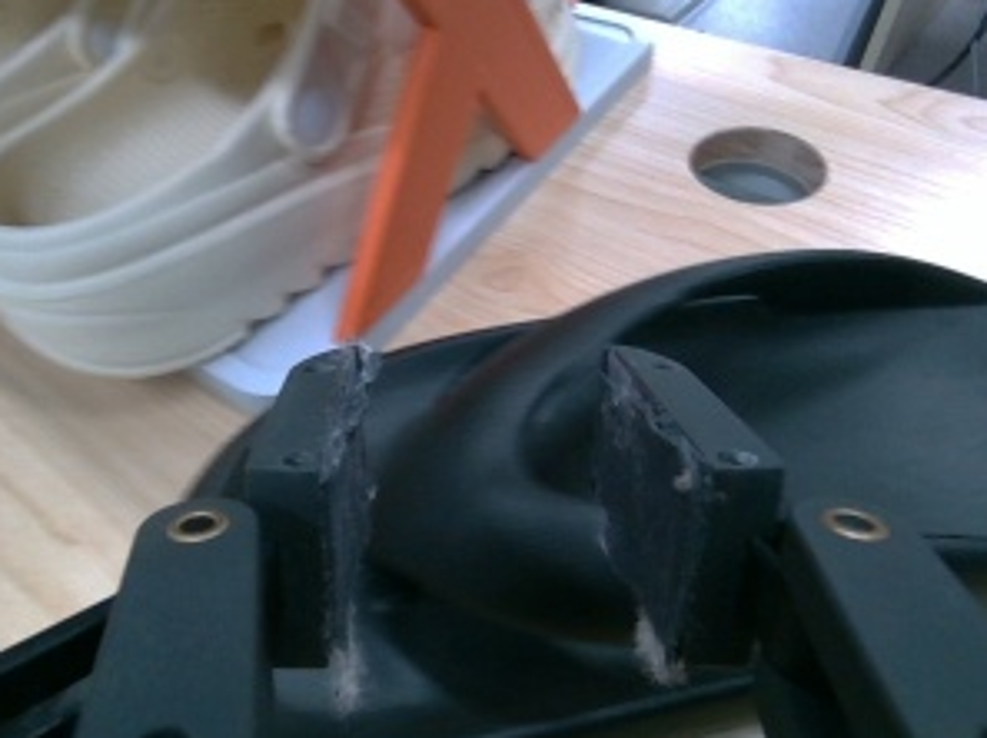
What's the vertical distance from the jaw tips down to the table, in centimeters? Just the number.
8.5

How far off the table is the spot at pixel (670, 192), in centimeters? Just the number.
0.0

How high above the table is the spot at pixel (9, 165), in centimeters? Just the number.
6.1

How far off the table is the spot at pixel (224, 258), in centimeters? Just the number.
4.5

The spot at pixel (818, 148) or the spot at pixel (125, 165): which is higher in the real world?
spot at pixel (125, 165)

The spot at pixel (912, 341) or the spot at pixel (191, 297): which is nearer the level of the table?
spot at pixel (912, 341)

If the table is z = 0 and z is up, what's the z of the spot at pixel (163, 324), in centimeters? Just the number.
3.5

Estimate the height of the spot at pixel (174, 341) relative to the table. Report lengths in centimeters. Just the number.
2.8

